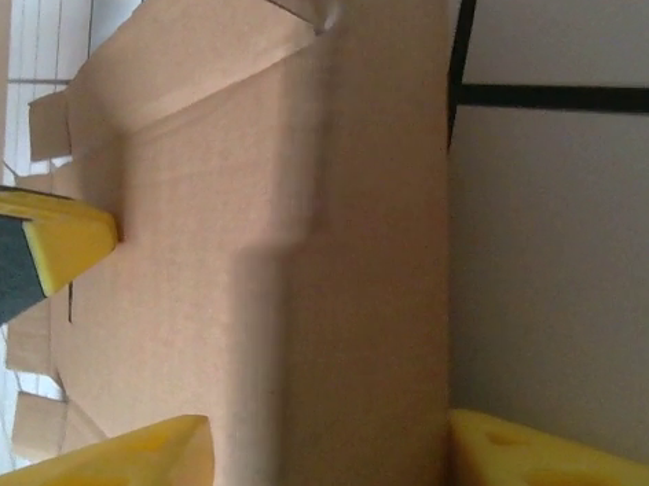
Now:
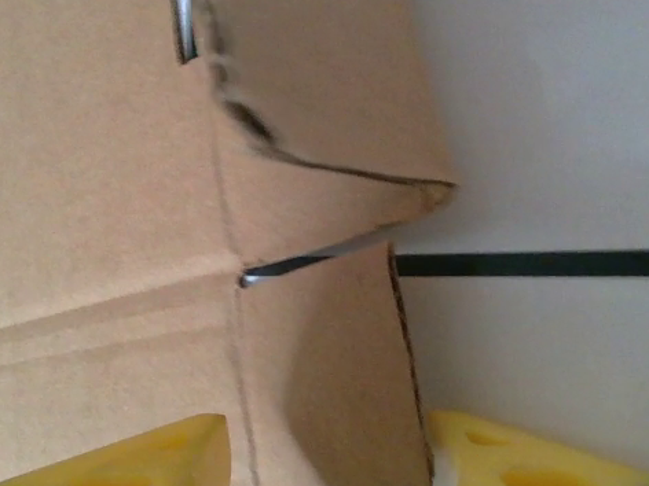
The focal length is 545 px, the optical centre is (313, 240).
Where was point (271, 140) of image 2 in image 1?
moved
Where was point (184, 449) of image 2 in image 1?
on the gripper
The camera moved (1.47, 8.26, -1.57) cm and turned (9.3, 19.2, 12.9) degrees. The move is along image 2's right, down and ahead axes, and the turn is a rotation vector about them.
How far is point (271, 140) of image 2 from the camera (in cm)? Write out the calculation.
Match in image 1: it moved, so can't triangulate
Depth ~ 8.0 cm
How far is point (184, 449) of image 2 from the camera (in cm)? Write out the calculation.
Match in image 1: it moves with the camera, so can't triangulate
Depth ~ 7.5 cm
